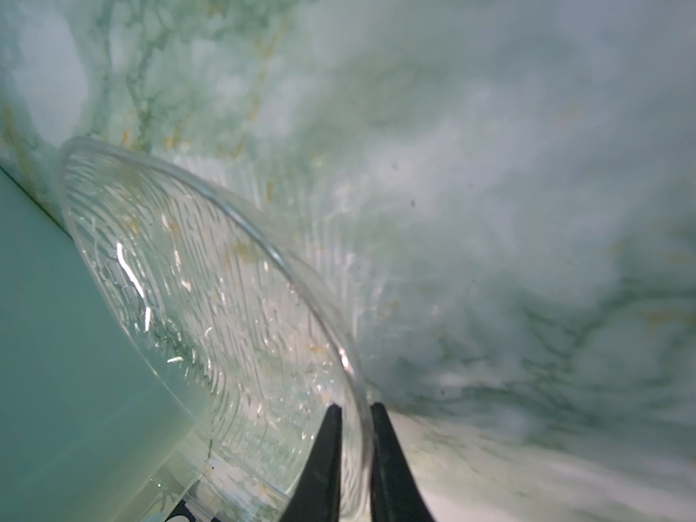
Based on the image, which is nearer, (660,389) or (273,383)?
(660,389)

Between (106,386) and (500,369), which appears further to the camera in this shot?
(106,386)

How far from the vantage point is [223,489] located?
11.76 inches

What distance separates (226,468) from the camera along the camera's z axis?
0.258 metres

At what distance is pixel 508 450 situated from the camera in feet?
0.254

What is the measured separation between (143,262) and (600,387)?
166mm

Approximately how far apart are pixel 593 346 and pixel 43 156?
9.06 inches

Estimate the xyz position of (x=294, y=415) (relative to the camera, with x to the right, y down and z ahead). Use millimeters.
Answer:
(-24, 65, 132)

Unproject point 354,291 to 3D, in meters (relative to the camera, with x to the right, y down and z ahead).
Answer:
(0.002, 0.008, 0.080)

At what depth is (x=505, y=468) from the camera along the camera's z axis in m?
0.081

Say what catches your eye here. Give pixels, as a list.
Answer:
- round ribbed glass plate (204,294)

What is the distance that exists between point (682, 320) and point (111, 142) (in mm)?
163

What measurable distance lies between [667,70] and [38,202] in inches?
10.83

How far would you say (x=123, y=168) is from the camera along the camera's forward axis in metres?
0.110

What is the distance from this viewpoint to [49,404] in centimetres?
13.2

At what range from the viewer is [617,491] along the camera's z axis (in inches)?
2.62

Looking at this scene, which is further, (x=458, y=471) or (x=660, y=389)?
(x=458, y=471)

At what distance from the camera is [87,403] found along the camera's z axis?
13.9 cm
